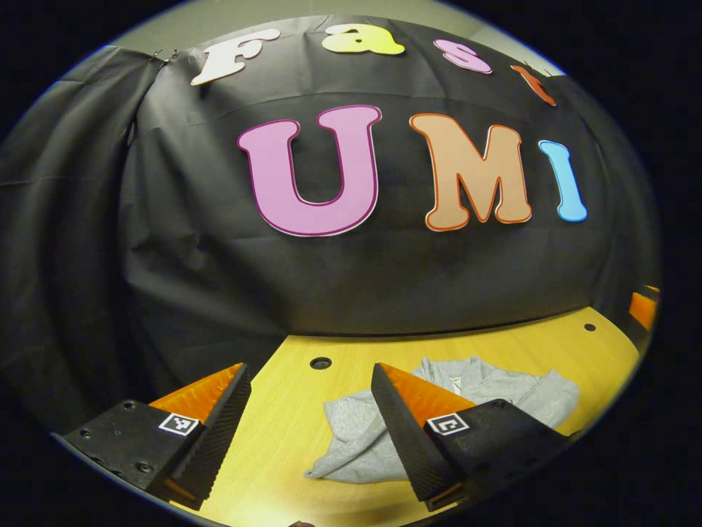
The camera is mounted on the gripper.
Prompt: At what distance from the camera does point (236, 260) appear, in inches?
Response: ~19.0 inches

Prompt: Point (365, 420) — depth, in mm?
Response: ~302 millimeters

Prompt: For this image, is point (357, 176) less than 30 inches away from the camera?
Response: yes

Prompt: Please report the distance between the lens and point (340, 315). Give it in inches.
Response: ~21.2 inches

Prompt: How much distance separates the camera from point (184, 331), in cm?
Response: ~49.6 centimeters

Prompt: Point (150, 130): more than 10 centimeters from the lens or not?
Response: yes

